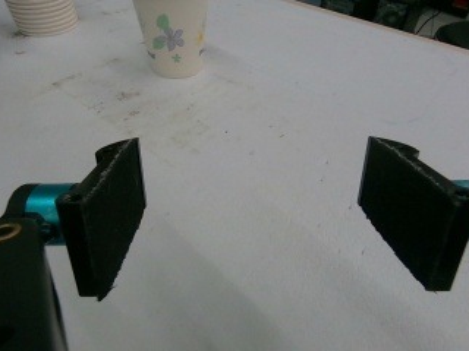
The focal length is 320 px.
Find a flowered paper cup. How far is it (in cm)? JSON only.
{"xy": [172, 18], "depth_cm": 27.1}
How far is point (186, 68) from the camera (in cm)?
31.1
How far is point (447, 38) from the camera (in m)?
0.943
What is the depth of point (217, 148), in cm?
24.3
